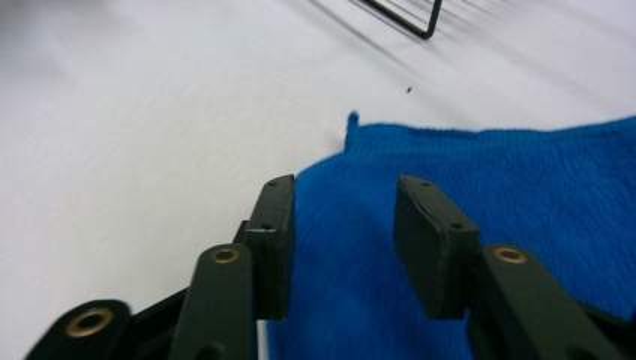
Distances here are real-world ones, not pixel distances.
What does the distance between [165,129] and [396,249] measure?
14.5cm

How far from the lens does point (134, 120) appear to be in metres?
0.186

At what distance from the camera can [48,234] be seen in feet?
0.500

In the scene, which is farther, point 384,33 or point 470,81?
point 384,33

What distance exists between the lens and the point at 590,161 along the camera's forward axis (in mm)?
151

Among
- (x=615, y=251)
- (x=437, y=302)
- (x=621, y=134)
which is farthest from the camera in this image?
(x=621, y=134)

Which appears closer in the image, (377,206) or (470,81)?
(377,206)

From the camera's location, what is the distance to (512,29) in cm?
20.4

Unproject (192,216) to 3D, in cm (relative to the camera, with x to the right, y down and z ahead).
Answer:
(-5.8, 1.7, 15.3)

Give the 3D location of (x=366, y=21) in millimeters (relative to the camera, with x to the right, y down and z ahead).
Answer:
(34, -107, 217)

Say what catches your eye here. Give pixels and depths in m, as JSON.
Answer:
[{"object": "cloth", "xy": [524, 173], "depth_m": 0.151}, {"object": "rack", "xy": [399, 21], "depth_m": 0.213}]

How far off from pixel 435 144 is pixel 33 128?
0.225 meters

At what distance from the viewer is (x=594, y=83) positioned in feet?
0.585

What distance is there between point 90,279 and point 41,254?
0.099ft

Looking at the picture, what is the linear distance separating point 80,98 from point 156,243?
0.118 metres

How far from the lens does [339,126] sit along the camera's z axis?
0.175 m

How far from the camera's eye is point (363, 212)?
13.4 centimetres

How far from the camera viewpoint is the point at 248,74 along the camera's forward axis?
0.654ft
